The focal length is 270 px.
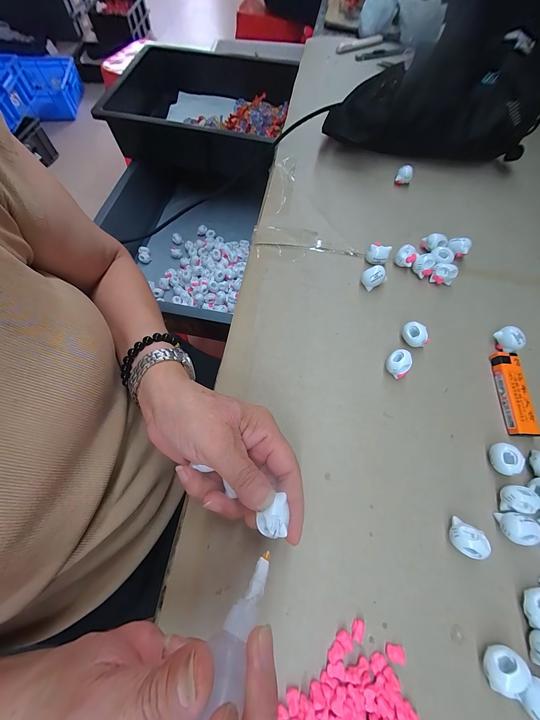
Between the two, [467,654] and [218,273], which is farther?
[218,273]

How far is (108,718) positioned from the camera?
4.01 inches

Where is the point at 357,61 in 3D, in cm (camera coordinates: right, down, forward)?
(17.4, -59.4, 53.2)

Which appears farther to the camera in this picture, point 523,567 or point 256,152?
point 256,152

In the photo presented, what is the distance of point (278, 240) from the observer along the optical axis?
1.095 ft

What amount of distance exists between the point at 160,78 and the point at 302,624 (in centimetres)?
102.8

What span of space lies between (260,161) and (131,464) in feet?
1.86

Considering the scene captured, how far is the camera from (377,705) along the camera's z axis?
0.17 metres

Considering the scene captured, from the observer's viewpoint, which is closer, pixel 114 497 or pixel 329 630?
pixel 329 630

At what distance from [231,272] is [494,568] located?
56.3 centimetres

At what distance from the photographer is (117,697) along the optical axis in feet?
0.35

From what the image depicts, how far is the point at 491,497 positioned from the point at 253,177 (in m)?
0.64

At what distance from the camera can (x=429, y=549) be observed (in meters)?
0.21

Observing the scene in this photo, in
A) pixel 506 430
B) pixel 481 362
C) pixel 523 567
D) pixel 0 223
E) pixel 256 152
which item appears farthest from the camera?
pixel 256 152

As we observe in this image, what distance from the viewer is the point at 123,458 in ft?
0.83

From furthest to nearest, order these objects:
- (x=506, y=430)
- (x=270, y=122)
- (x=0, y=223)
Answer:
(x=270, y=122)
(x=506, y=430)
(x=0, y=223)

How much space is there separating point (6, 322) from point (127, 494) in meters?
0.18

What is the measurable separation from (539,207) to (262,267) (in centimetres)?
44.6

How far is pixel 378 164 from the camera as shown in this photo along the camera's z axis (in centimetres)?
40.9

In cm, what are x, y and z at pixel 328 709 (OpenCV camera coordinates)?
(3.7, 22.2, 17.0)

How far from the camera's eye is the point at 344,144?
392 millimetres

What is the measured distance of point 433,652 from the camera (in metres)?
0.19

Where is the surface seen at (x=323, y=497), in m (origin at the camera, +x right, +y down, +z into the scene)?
(0.046, 0.117, 0.227)
